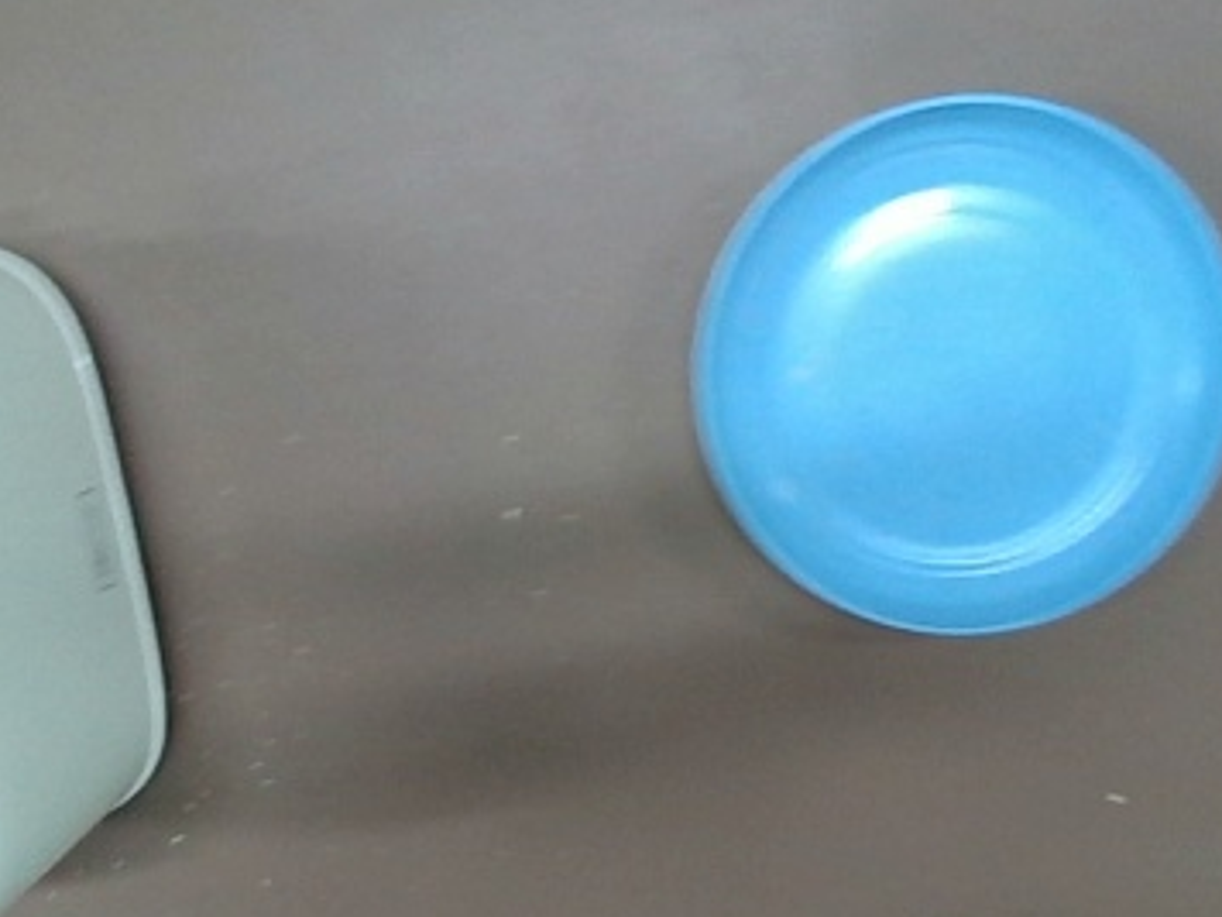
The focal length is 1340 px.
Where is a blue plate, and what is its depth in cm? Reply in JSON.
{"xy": [969, 358], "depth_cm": 50.0}
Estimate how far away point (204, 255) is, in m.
0.51
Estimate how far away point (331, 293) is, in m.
0.51
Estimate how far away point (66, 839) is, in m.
0.46
